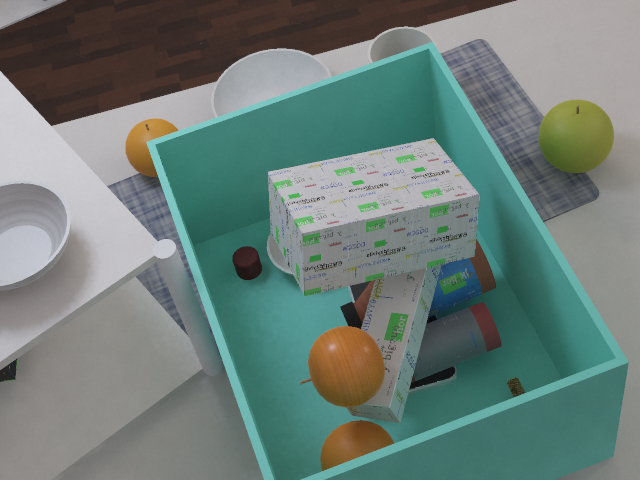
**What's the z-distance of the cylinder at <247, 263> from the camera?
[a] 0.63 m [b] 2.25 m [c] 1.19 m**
c

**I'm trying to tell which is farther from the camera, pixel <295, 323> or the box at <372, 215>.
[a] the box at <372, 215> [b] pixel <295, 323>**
b

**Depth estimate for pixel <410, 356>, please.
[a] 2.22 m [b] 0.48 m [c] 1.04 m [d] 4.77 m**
c

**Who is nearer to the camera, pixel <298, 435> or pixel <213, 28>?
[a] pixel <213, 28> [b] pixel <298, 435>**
b

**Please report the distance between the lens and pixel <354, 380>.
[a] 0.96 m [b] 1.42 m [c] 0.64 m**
a

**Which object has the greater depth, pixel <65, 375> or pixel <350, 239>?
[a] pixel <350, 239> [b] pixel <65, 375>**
b

